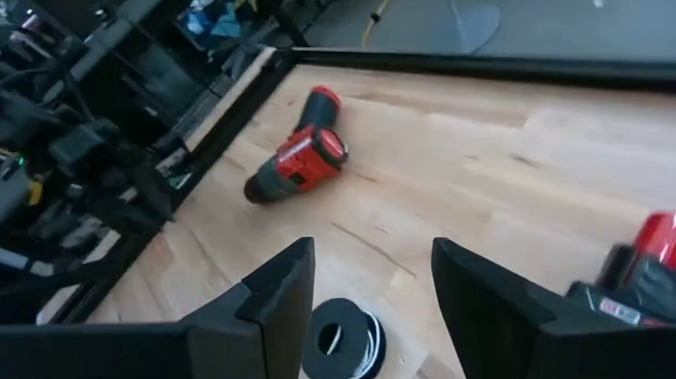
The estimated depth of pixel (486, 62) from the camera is 15.2 in.
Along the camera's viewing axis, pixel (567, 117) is 12.3 in out.
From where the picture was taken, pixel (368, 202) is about 15.3 in away.
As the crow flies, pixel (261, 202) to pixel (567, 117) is 14.6 in.
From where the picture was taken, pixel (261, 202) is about 19.2 in away.
